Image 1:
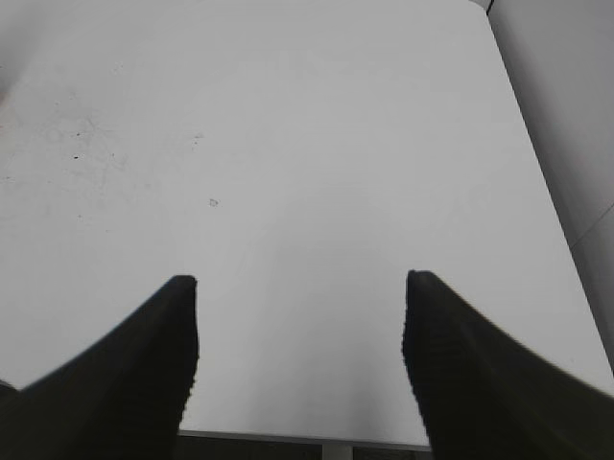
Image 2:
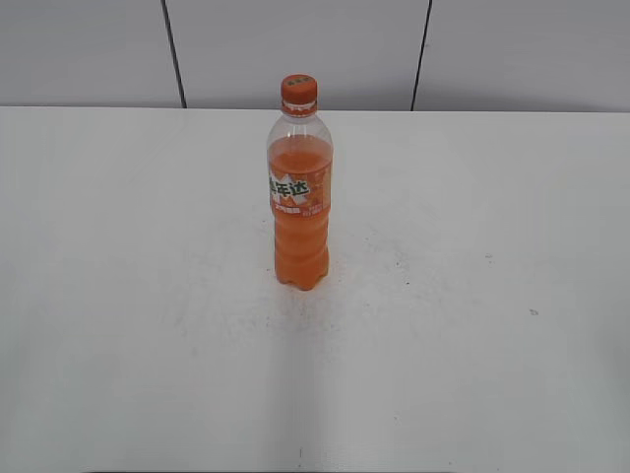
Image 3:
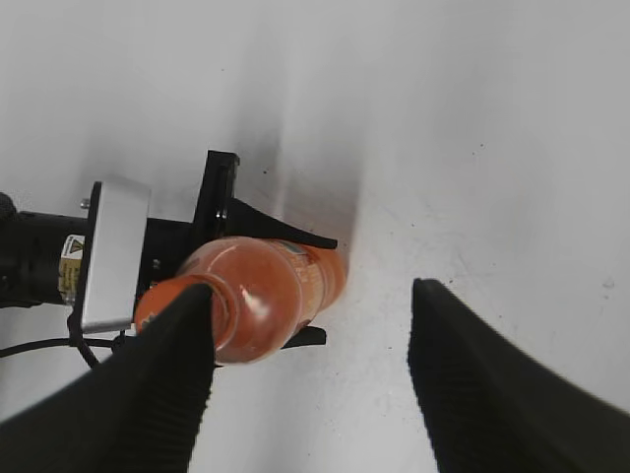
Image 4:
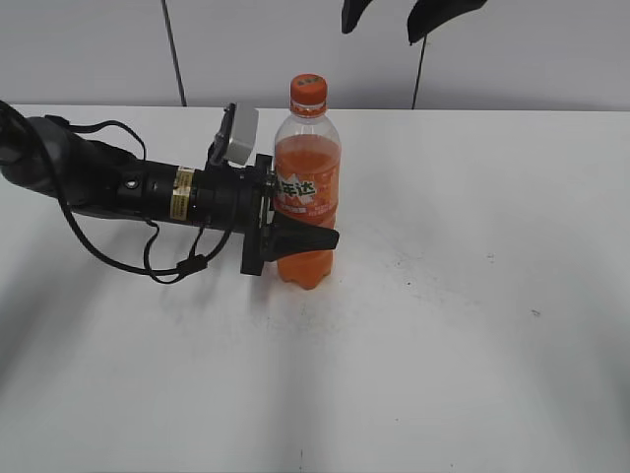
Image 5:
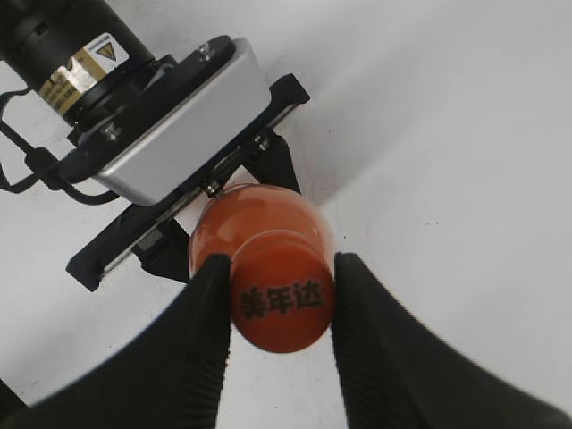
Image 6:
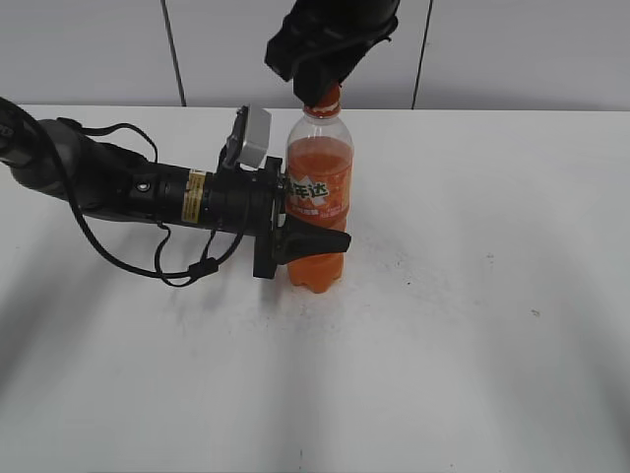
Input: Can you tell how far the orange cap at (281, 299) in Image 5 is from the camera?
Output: Roughly 114 mm from the viewpoint.
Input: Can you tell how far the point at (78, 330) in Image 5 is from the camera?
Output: I'd say 336 mm.
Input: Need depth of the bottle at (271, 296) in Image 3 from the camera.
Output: Around 191 mm.
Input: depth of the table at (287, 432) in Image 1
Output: 297 mm.
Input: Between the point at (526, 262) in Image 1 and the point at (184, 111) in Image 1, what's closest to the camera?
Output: Looks like the point at (526, 262) in Image 1.
